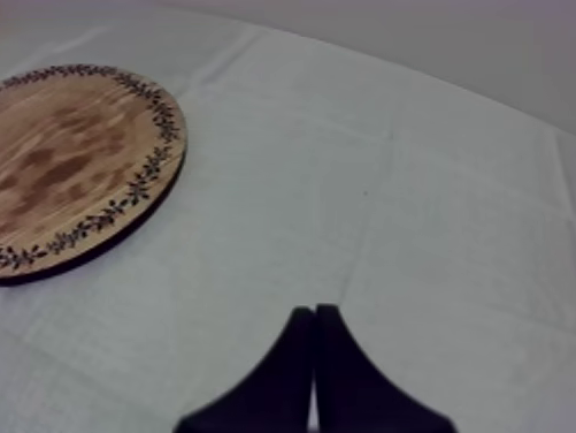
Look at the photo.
1. how far away is pixel (x=540, y=357) from the camera in this shot
Tell me briefly.
Approximately 29.8 centimeters.
2. How much distance lies between pixel (x=390, y=413) and pixel (x=496, y=411), point to point? Answer in a sentence.
My estimate is 25.8 centimeters.
3. Find the depth of the wooden board at (x=47, y=161). Answer in a sentence. Don't guess: give can't see it if it isn't shown.
Its depth is about 35.7 centimeters.
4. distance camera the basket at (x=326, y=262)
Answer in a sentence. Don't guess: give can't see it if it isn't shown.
can't see it
